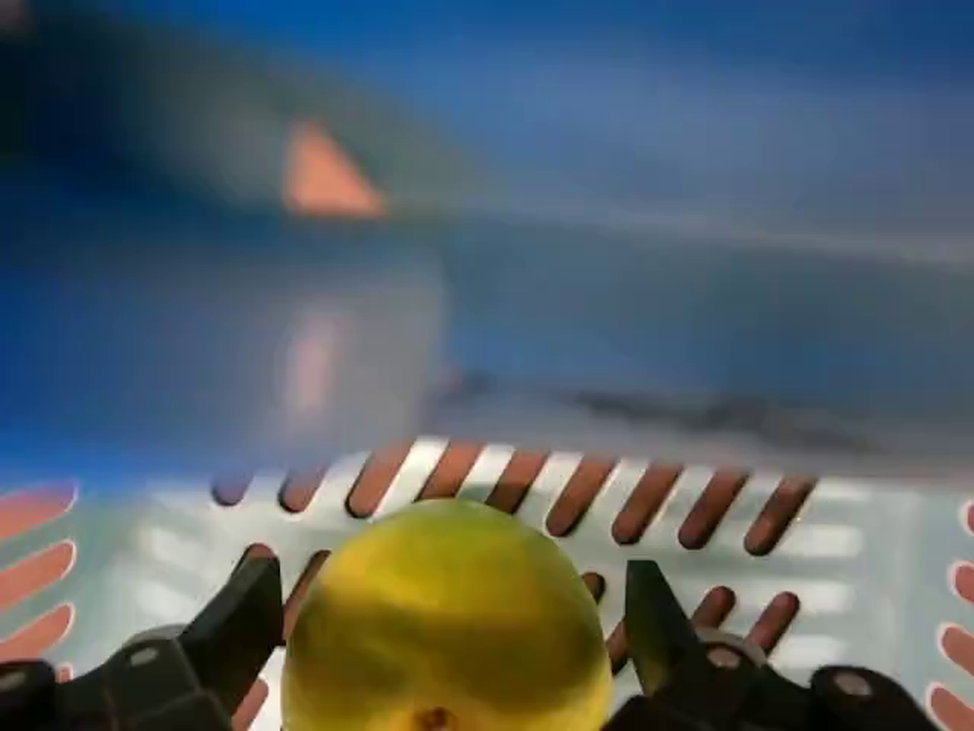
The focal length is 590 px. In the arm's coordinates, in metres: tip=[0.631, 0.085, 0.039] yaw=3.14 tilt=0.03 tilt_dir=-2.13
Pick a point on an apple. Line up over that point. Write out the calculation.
Apple: pixel (446, 622)
Where the gripper would land: (458, 565)
Error right in the picture: about -0.001 m
Error up in the picture: about 0.001 m
Picture right, in the arm's axes = (cos(yaw), sin(yaw)) = (cos(3.14), sin(3.14)) = (-1.000, 0.002)
Picture up, in the arm's axes = (-sin(yaw), cos(yaw)) = (-0.002, -1.000)
Move = error right * picture right + error up * picture up = -0.001 * (-1.000, 0.002) + 0.001 * (-0.002, -1.000) = (0.001, -0.001) m
Target = tip + move = (0.631, 0.085) + (0.001, -0.001) = (0.632, 0.084) m
Length of the move = sqrt(0.001^2 + (-0.001)^2) = 0.001 m
Lined up already (within 0.02 m)? 0.001 < 0.02, so yes
